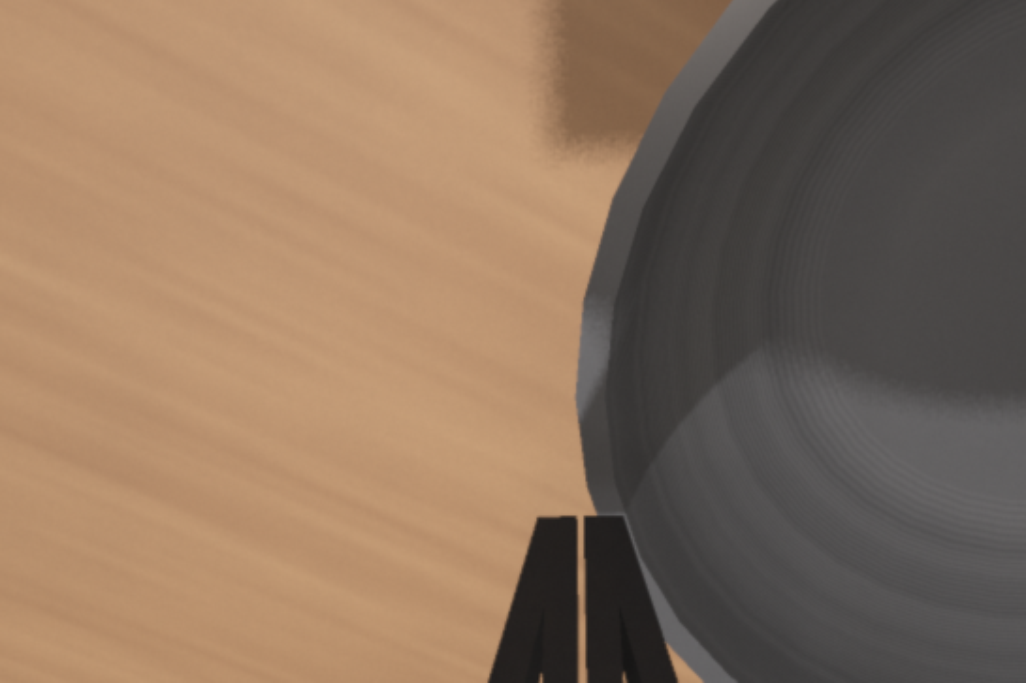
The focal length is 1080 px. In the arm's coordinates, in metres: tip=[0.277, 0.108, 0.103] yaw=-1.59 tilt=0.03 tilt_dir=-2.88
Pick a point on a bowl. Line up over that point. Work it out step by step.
Bowl: pixel (1023, 262)
Going straight down, the gripper lands at: (576, 365)
Offset right in the image ~ 0.054 m
Offset up in the image ~ 0.016 m
Image right, in the arm's axes = (cos(yaw), sin(yaw)) = (cos(-1.59), sin(-1.59)) = (-0.019, -1.000)
Image up, in the arm's axes = (-sin(yaw), cos(yaw)) = (1.000, -0.019)
Move = offset right * image right + offset up * image up = 0.054 * (-0.019, -1.000) + 0.016 * (1.000, -0.019) = (0.015, -0.054) m
Target = tip + move = (0.277, 0.108) + (0.015, -0.054) = (0.292, 0.054) m
Length of the move = sqrt(0.015**2 + (-0.054)**2) = 0.056 m
Lined up already (within 0.02 m)? 0.056 >= 0.02, so no
